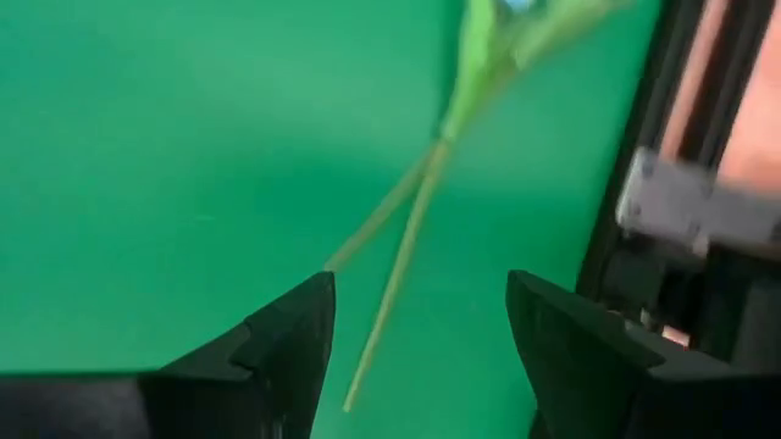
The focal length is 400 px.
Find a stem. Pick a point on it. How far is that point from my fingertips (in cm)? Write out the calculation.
Where the fingertips would meet: pixel (427, 286), depth ≈ 10.9 cm
Stem: pixel (441, 150), depth ≈ 27.7 cm
Ahead = object depth - fingertip depth = 27.7 - 10.9 = 16.8 cm
Right of the fingertips ≈ 2.6 cm
Down from the fingertips ≈ -6.7 cm
Straight-line distance = √(ahead² + right² + down²) = √(16.8² + 2.6² + (-6.7)²) = 18.3 cm
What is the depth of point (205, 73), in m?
0.24
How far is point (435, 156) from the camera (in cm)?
27.7
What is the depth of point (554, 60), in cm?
28.3
